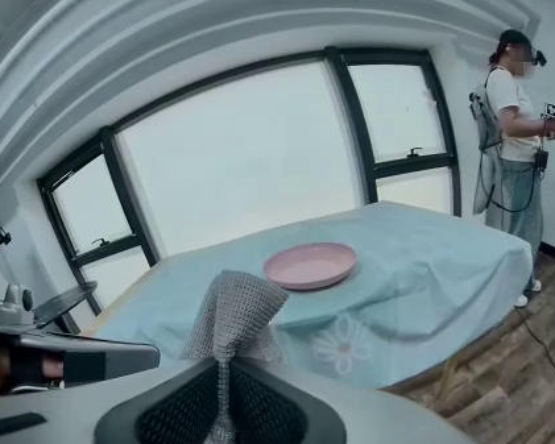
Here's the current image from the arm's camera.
How far into the scene is the spot at pixel [139, 384], counting from the camera in metres? 0.05 m
Estimate depth: the cloth at [239, 301]. I need it in metres. 0.10 m
What's the range from the camera to the spot at pixel [129, 148] in metres? 1.26 m
Is the spot at pixel [305, 200] less than 2.4 m out from the lens? Write 1 for yes and 0 for no. 1
